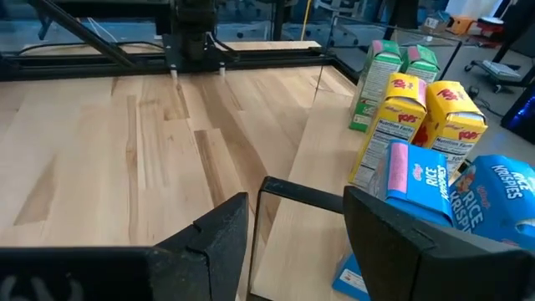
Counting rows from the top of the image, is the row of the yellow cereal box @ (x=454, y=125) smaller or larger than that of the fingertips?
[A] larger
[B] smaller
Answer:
[B] smaller
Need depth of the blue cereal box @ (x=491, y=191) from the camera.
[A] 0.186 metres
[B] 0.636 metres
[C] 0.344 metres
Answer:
[A] 0.186 metres
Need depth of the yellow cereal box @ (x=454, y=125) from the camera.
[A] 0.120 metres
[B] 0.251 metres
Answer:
[B] 0.251 metres
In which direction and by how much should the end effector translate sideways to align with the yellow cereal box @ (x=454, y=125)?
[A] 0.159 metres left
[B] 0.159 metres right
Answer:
[B] 0.159 metres right
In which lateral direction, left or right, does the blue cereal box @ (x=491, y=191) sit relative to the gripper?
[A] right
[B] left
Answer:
[A] right
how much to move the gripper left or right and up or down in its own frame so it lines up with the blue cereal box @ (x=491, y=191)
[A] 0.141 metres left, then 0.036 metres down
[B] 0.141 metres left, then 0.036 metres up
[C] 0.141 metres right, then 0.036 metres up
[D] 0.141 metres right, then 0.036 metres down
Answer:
[D] 0.141 metres right, then 0.036 metres down
